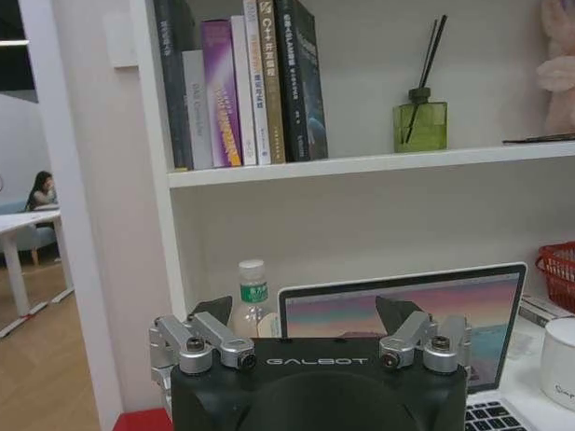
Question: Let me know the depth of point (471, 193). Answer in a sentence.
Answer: In this image, the depth of point (471, 193) is roughly 76.0 cm.

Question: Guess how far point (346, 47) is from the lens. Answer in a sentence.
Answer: The photo places point (346, 47) at a depth of 68.4 cm.

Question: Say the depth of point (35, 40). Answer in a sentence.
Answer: The estimated depth of point (35, 40) from the camera is 63.2 cm.

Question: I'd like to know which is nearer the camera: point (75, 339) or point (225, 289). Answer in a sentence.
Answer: Of the two, point (75, 339) and point (225, 289), the one nearest the camera is point (225, 289).

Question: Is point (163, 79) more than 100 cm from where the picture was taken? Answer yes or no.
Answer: No.

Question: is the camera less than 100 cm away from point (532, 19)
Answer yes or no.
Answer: Yes.

